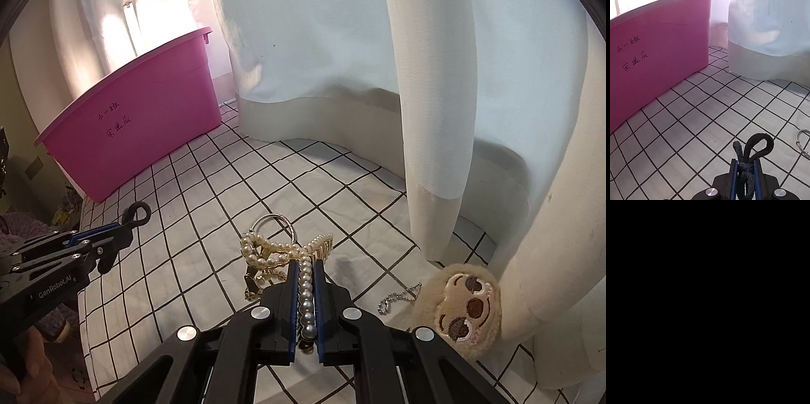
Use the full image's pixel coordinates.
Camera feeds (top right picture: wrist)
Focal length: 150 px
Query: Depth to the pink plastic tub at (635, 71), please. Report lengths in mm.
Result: 237mm
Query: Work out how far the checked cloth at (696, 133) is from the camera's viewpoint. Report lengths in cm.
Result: 23.2cm
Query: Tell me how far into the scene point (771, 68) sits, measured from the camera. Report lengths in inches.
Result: 11.4in
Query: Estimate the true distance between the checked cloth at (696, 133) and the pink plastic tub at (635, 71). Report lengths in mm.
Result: 150mm
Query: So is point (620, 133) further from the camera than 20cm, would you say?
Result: yes
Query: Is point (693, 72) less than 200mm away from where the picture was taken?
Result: no
